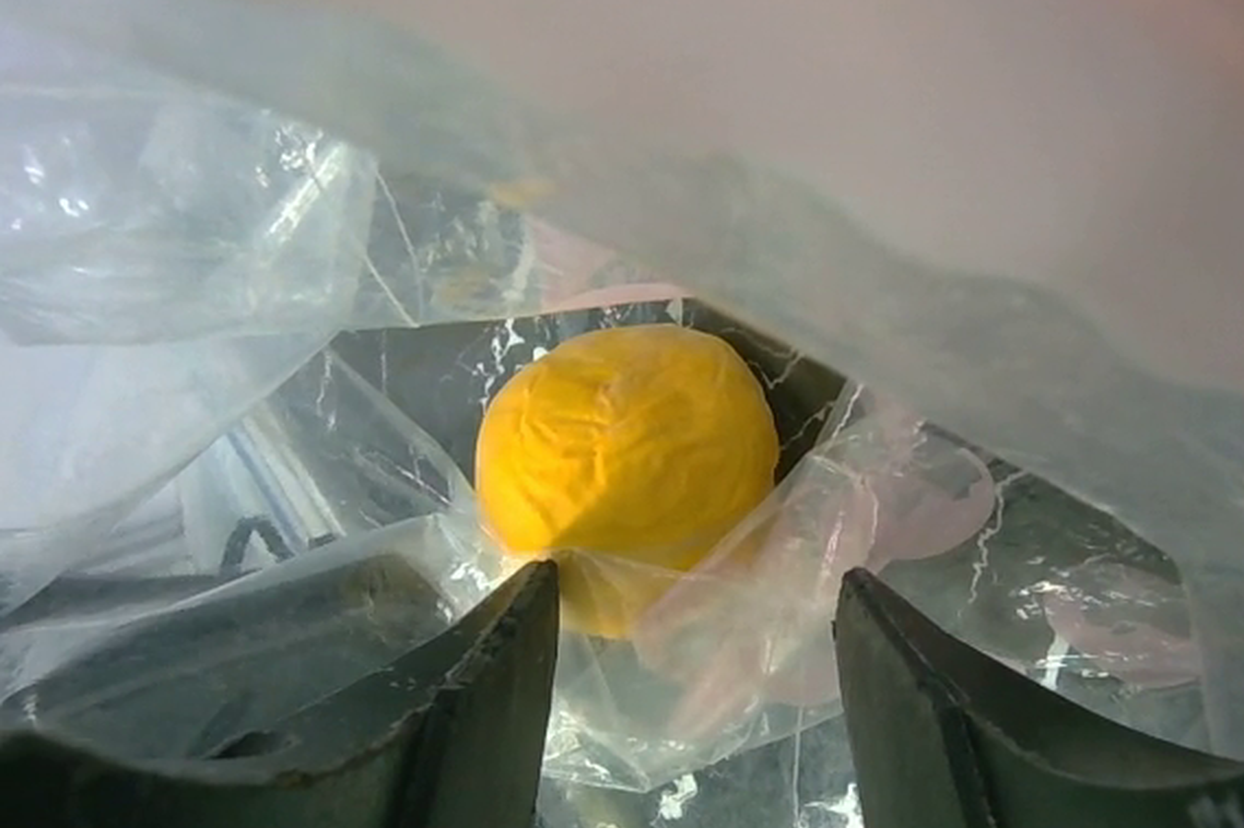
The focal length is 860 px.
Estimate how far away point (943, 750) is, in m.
0.077
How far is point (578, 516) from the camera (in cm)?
14.1
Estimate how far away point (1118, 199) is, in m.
0.120
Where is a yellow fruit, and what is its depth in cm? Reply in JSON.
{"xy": [628, 446], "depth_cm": 14.2}
